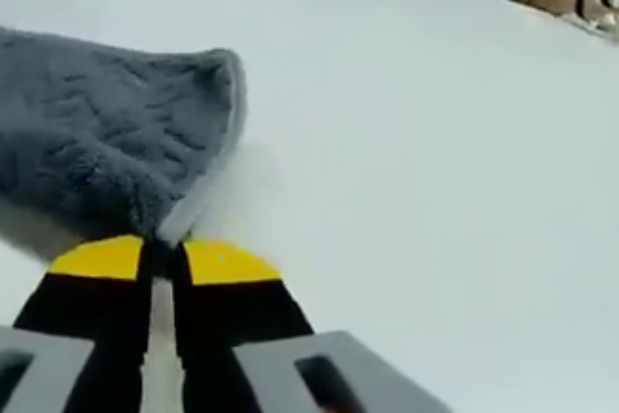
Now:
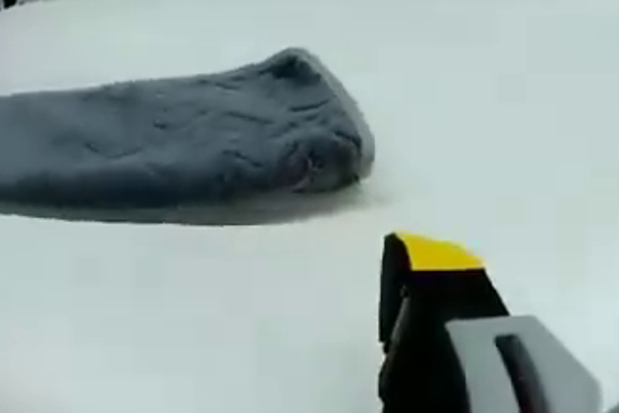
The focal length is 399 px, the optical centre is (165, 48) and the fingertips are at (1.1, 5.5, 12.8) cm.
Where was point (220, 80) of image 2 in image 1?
[133, 62]
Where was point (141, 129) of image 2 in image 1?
[13, 92]
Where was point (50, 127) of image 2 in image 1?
out of view
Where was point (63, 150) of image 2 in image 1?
out of view
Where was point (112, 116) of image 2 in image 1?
[5, 70]
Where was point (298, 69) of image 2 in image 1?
[216, 78]
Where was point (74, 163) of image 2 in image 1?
out of view
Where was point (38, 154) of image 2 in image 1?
out of view
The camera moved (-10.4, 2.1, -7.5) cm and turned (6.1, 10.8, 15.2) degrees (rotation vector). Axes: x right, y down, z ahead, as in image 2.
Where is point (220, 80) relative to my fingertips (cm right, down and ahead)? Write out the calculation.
Same point in image 1: (133, 62)
Lens distortion: small
Without the rotation = (133, 62) rotated by (-6.1, -10.8, -15.2) degrees = (66, 124)
Disparity in x = 66 - 220 = -154 px
Pixels from centre = 66 - 165 = -99 px
Depth = (focal length * move right - pixels from centre * move ahead) / disparity = (399 * (-10.4) - (-99) * (-7.5)) / (-154) = (-4149.6 - 742.5) / (-154) = -4892.1 / (-154) = 31.8 cm
Right of the camera = (x - centre x) * depth / focal length = (220 - 165) * 31.8 / 399 = 4.4 cm
Down from the camera = (y - centre y) * depth / focal length = (80 - 48) * 31.8 / 399 = 2.6 cm
Offset = (right, down, depth) - fingertips = (4.4, 2.6, 31.8) - (1.1, 5.5, 12.8) = (3.3, -2.9, 19.0) cm
If I closed now, would that point be between the fingertips? no
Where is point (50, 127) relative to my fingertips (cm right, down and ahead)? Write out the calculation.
Same point in image 1: out of view, so can't triangulate
Depth ≈ 30.6 cm
Right of the camera ≈ -9.2 cm
Down from the camera ≈ 6.4 cm
Offset = (right, down, depth) - fingertips = (-9.2, 6.4, 30.6) - (1.1, 5.5, 12.8) = (-10.3, 0.9, 17.8) cm
If I closed now, would that point be between the fingertips? no
